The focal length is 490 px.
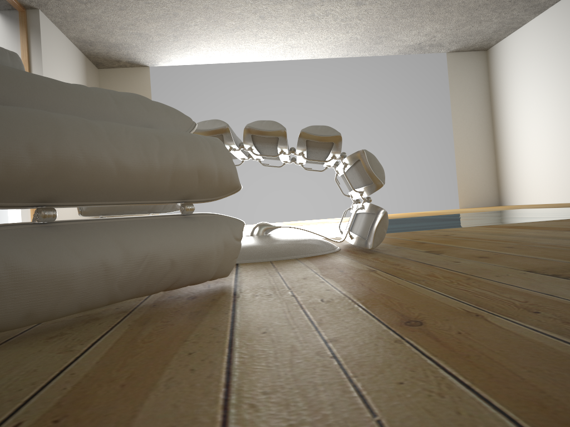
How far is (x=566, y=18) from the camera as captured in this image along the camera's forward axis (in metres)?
5.86

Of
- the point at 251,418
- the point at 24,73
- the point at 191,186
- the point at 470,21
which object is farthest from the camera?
the point at 470,21

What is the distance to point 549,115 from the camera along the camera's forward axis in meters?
6.33

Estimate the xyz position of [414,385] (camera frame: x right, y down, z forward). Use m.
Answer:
(0.10, 0.14, 0.37)

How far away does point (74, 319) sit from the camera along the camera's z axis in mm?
734

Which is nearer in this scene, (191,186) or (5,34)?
(191,186)

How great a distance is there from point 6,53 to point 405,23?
5.25 m

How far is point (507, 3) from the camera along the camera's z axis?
19.4 ft

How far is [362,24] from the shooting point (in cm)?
624

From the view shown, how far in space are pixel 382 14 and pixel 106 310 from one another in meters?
5.90

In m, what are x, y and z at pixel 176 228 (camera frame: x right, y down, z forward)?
(-0.18, 0.05, 0.84)

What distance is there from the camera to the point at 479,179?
7.68 metres

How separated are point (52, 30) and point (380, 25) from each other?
3.92 metres

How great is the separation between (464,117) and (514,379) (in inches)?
311

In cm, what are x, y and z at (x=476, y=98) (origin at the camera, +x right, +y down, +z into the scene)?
(300, -157, 772)

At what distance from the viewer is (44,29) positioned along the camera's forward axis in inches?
207

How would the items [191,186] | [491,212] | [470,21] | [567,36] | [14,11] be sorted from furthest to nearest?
[470,21] → [567,36] → [14,11] → [491,212] → [191,186]

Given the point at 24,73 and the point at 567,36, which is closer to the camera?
the point at 24,73

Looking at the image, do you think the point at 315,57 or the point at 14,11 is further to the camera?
the point at 315,57

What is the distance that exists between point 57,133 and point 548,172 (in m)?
6.89

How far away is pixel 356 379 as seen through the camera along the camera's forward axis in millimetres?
387

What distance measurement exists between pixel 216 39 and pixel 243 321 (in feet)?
20.4

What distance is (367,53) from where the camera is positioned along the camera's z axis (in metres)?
7.46
